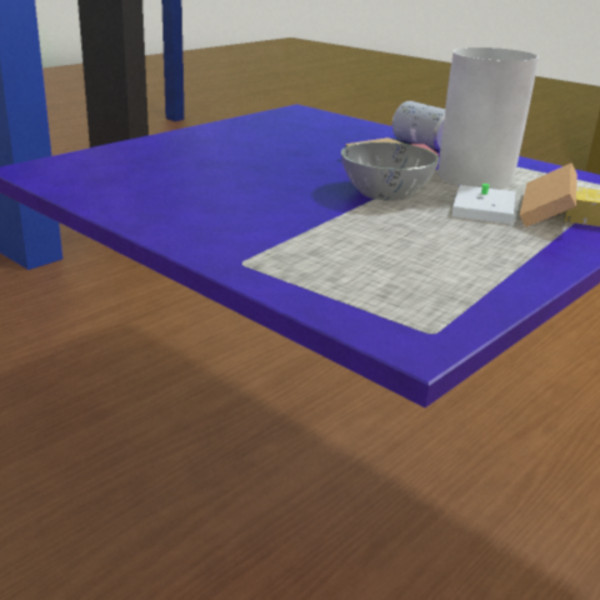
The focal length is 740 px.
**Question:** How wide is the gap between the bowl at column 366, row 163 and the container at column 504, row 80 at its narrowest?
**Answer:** approximately 48mm

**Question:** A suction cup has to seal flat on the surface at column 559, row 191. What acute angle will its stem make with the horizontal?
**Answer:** approximately 57 deg

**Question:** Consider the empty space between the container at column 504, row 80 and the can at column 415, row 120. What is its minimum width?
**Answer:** approximately 75mm

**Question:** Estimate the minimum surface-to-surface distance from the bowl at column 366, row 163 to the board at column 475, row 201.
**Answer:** approximately 46mm

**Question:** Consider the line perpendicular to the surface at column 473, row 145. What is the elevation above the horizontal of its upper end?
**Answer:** approximately 1 deg

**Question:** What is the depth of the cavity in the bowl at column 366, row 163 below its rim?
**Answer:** approximately 57mm

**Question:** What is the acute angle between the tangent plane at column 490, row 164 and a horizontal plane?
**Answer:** approximately 89 deg

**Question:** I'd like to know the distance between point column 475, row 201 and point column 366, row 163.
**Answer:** approximately 199mm

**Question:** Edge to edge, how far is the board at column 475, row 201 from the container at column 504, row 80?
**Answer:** approximately 43mm

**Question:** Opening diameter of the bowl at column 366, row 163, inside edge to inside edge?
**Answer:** approximately 141mm

